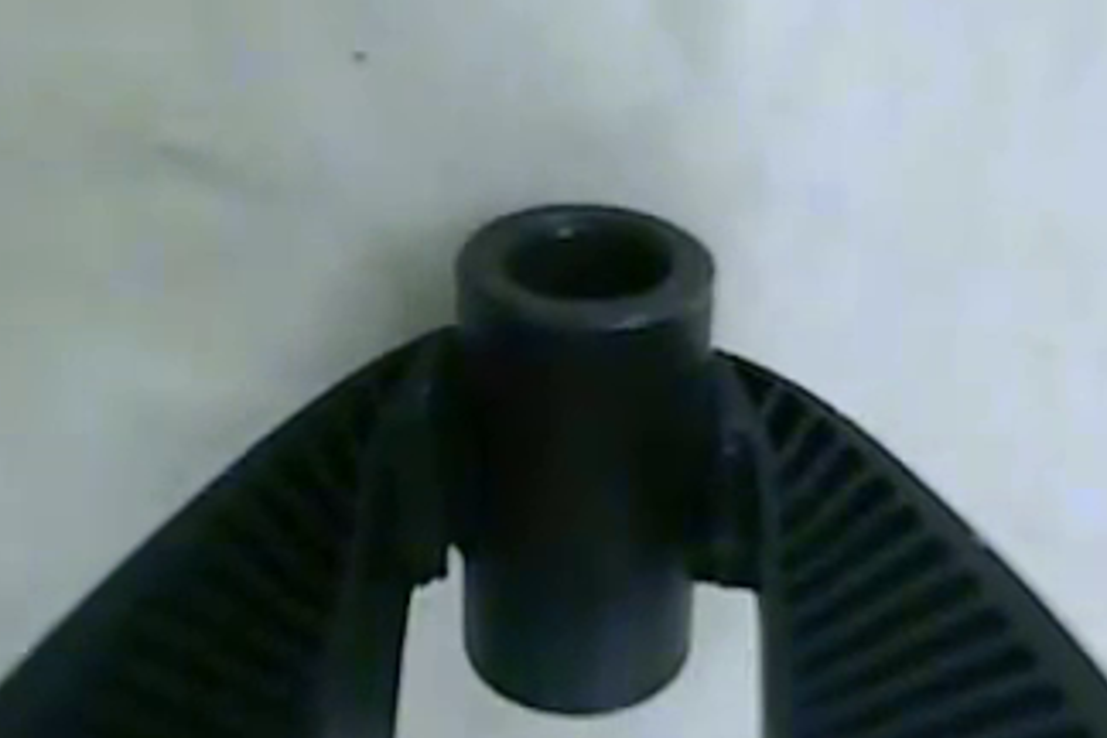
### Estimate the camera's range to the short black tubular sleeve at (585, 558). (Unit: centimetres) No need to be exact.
~12 cm

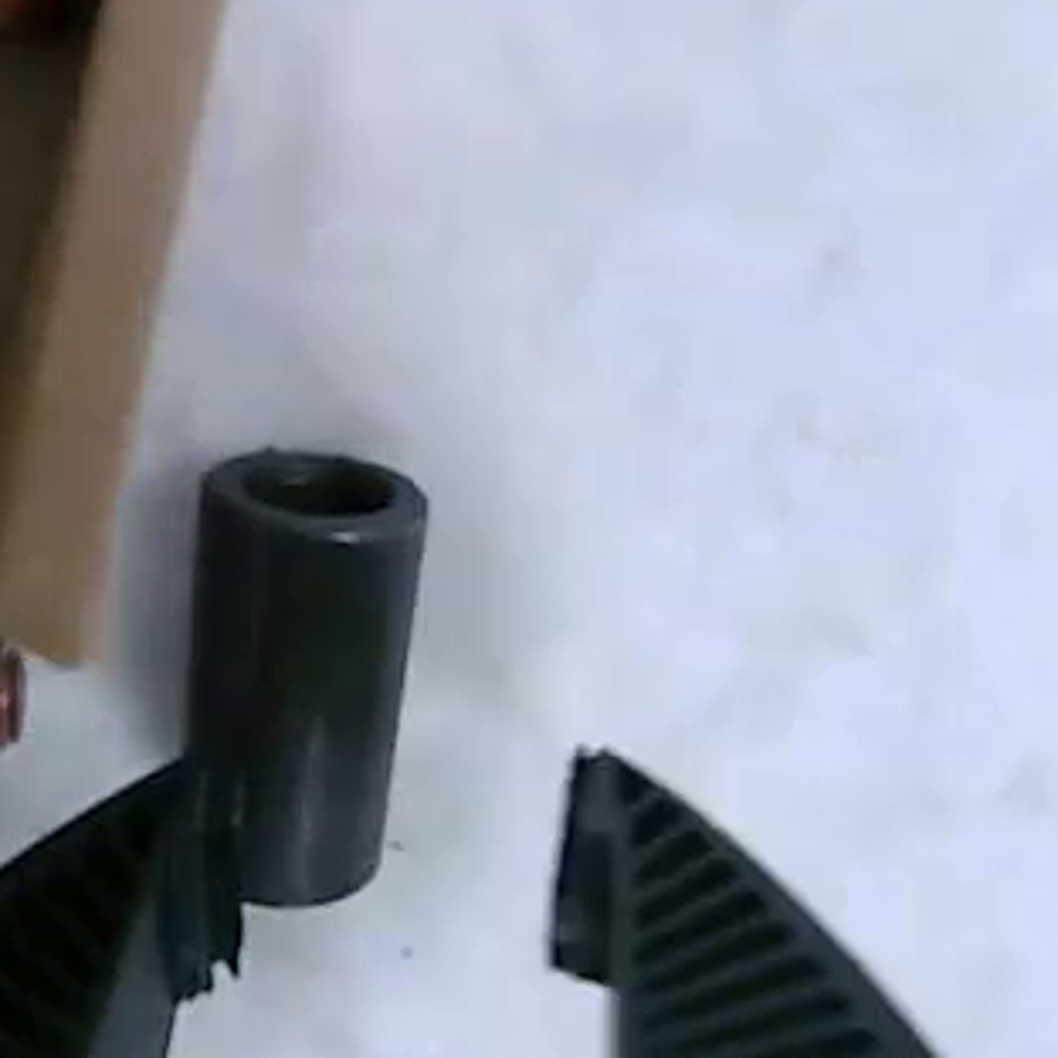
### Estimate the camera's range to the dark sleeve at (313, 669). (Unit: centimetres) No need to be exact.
~12 cm

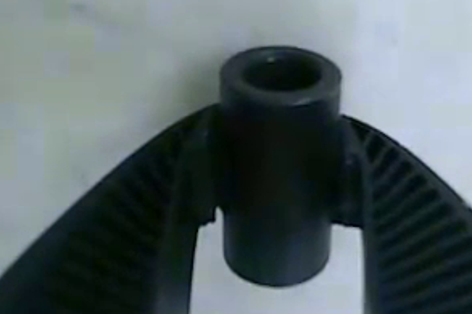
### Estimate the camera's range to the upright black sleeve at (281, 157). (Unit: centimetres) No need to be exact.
~11 cm

